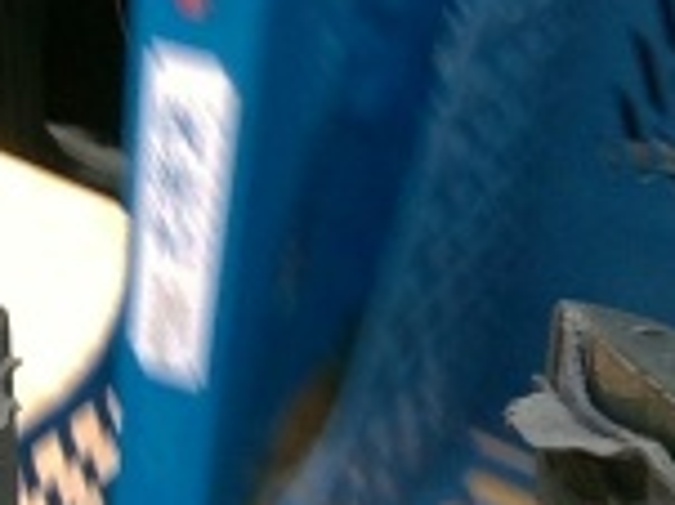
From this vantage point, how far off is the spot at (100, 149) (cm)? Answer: Around 162.1 cm.
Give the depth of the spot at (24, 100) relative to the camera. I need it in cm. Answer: Around 156.1 cm.
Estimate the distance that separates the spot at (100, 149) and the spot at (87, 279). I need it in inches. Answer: ~46.6 in
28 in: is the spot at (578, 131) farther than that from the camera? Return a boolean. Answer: false
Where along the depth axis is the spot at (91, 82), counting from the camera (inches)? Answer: Looks like 62.0 in.
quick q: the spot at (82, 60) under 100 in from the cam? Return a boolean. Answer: true
